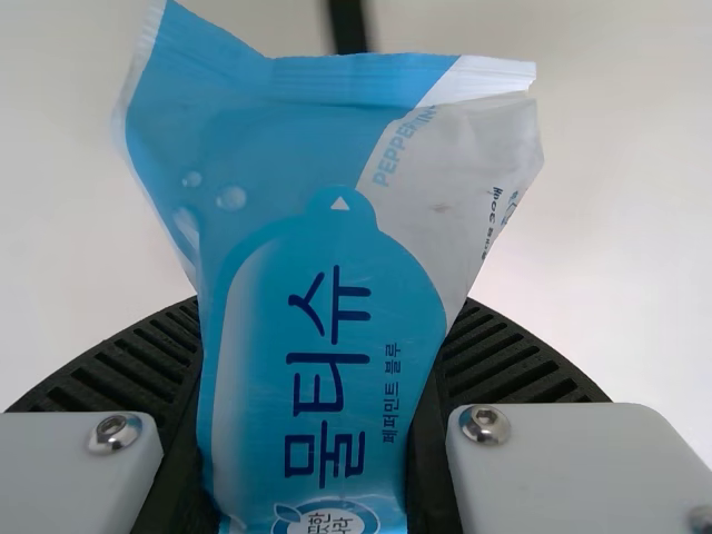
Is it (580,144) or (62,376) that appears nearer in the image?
(62,376)

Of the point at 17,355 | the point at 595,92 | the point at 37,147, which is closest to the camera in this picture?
the point at 595,92

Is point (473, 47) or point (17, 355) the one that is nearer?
point (473, 47)

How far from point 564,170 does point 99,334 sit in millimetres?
250

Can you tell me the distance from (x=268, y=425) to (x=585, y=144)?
0.18 meters

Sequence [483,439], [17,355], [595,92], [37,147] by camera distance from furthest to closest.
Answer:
[17,355] > [37,147] > [595,92] > [483,439]

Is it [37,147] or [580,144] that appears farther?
[37,147]

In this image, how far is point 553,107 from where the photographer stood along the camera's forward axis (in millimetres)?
189

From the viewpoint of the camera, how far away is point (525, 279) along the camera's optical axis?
0.21m

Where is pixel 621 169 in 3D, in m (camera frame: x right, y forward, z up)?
(0.117, 0.192, 0.043)

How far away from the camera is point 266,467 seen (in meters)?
0.07

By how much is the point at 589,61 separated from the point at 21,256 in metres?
0.29

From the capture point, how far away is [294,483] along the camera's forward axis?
7.3 cm

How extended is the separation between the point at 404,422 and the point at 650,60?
0.635 feet

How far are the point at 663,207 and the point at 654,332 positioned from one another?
5.9cm

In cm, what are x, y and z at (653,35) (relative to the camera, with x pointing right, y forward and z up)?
(12.3, 17.9, 9.6)

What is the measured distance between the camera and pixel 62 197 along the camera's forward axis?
22.2 centimetres

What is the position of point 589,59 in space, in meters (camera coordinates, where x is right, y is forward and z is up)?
(0.099, 0.184, 0.088)

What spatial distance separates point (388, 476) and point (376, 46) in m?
0.18

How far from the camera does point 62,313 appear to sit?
0.24 metres

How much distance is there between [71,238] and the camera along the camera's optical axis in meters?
0.23

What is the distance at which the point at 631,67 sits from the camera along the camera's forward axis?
0.18 m

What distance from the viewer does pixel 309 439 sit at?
0.238 ft
